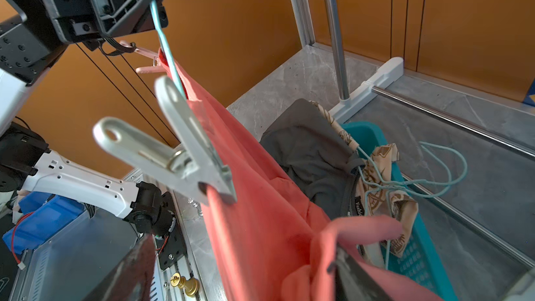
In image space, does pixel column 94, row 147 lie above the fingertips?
Yes.
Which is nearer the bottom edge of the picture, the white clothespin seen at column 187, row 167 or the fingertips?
The fingertips.
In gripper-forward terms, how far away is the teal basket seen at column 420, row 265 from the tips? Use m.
Roughly 0.122m.
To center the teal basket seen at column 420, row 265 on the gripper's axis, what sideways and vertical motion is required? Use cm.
Right 24.4cm, down 20.3cm.
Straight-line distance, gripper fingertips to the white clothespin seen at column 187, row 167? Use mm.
Roughly 41mm.
